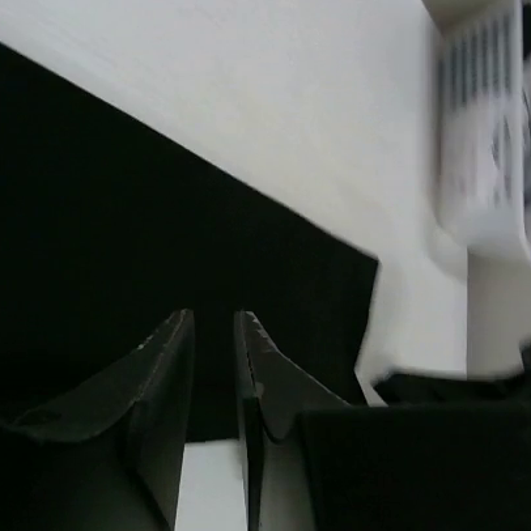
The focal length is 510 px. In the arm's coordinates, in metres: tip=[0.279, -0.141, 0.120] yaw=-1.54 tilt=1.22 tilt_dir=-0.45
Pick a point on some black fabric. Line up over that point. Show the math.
Black fabric: at (11, 229)
Spot straight below the gripper: (23, 322)
Gap right in the picture: about -0.007 m
Gap up in the picture: about 0.038 m
Picture right, in the arm's axes = (cos(yaw), sin(yaw)) = (cos(-1.54), sin(-1.54)) = (0.031, -1.000)
Picture up, in the arm's axes = (-sin(yaw), cos(yaw)) = (1.000, 0.031)
Move = gap right * picture right + gap up * picture up = -0.007 * (0.031, -1.000) + 0.038 * (1.000, 0.031) = (0.038, 0.008) m
New position = tip + move = (0.279, -0.141) + (0.038, 0.008) = (0.317, -0.133) m
Distance to move = sqrt(0.038^2 + 0.008^2) = 0.039 m
Lined up to begin with (within 0.02 m)? 0.039 >= 0.02, so no
